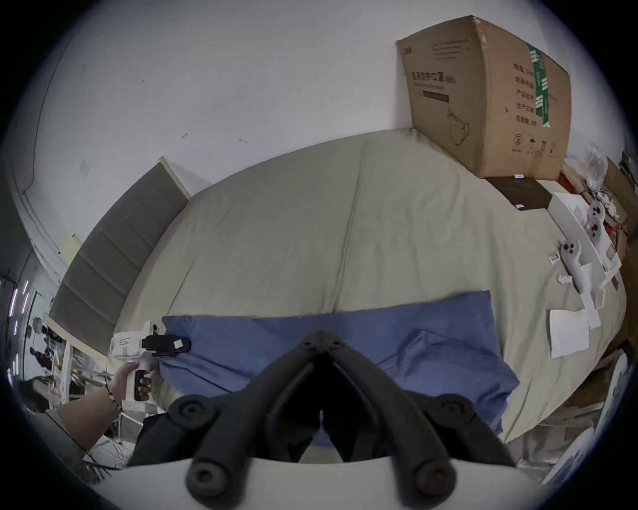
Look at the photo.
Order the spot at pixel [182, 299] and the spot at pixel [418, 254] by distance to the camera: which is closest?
The spot at pixel [418, 254].

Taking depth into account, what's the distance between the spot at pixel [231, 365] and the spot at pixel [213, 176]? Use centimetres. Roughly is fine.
118 cm.

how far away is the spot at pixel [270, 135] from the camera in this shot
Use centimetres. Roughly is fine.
88 cm.

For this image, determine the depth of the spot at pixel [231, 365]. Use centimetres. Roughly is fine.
27 cm.

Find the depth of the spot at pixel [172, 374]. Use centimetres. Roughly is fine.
28 cm.

